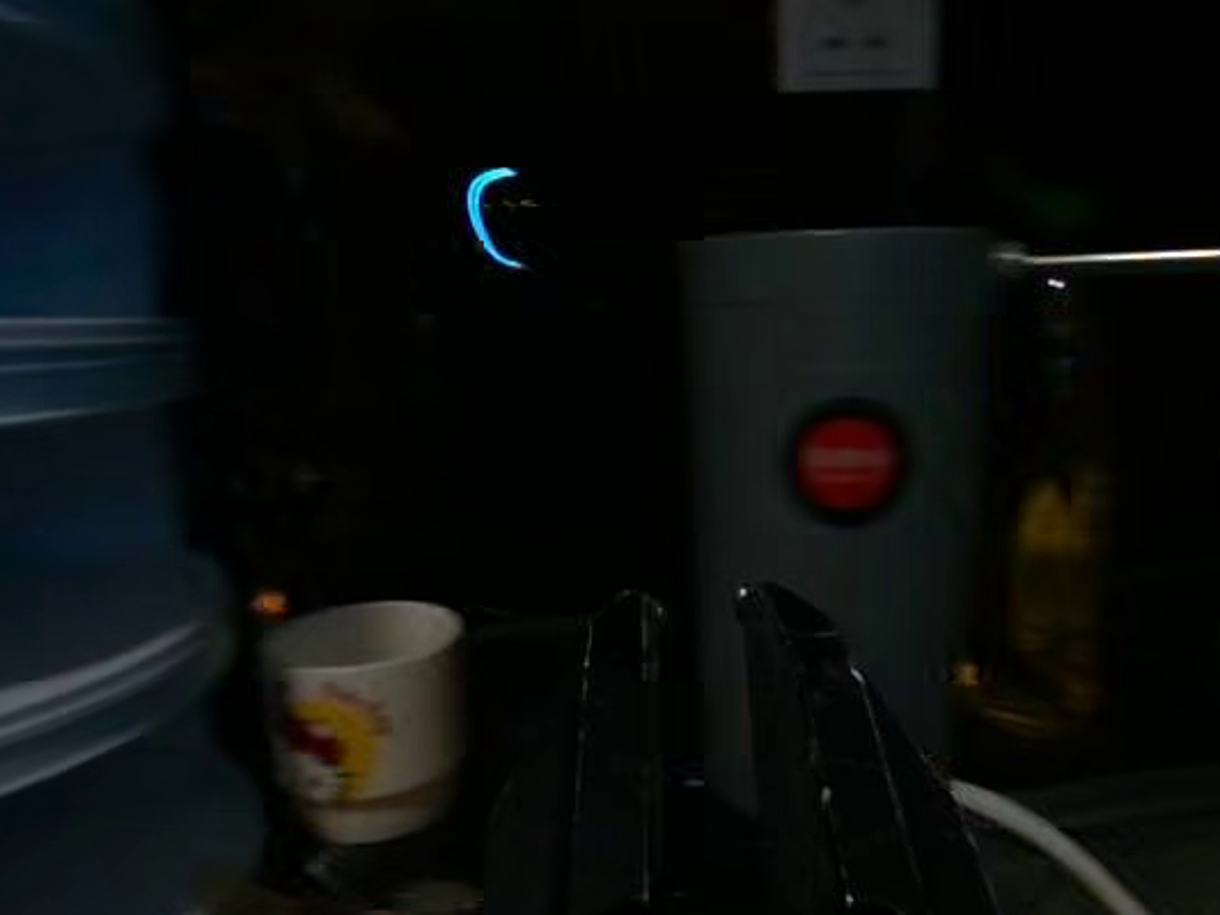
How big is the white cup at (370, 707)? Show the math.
Physical size ≈ 10.4 cm
Edges: (359, 604), (385, 838)
Size in pixels = √((385 − 359)² + (838 − 604)²) = 235 px
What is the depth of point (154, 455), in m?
0.39
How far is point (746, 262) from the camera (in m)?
0.34
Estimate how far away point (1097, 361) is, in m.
0.43
